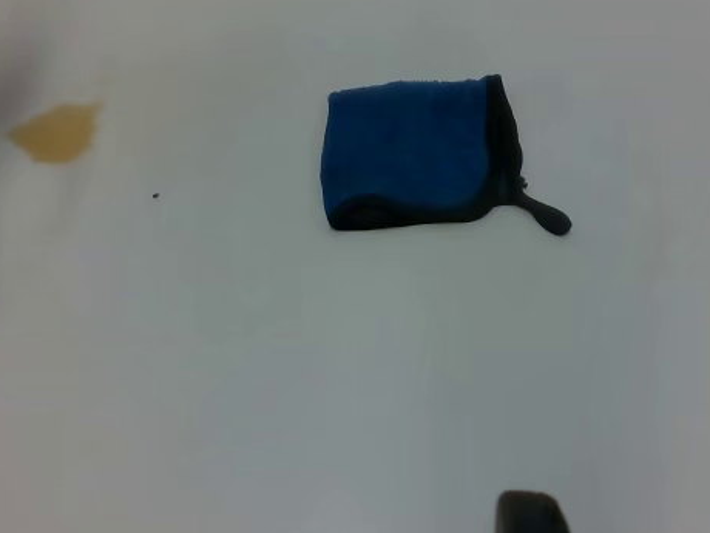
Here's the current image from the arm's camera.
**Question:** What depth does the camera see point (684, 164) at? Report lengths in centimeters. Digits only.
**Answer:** 59.5

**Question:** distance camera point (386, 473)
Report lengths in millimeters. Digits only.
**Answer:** 495

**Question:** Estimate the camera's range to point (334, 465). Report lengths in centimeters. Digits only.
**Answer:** 49.9

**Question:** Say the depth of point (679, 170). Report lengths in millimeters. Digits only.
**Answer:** 592

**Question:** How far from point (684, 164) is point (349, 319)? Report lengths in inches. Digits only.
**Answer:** 9.3

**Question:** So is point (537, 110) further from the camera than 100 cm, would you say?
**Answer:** no

